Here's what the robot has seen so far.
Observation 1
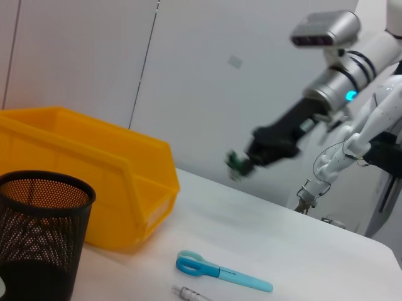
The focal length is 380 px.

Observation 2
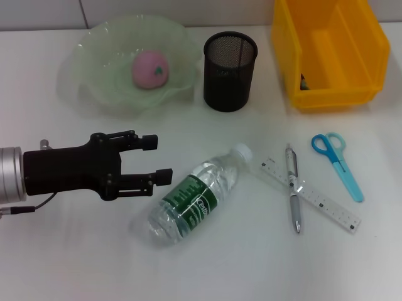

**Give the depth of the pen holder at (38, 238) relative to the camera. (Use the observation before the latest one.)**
12.2 in

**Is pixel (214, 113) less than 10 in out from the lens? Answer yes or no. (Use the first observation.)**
no

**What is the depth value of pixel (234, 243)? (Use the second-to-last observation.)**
22.5 in

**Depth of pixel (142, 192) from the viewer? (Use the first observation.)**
21.5 in

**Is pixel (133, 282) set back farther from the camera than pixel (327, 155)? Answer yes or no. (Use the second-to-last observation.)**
no

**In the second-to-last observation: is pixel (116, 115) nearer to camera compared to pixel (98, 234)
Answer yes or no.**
no

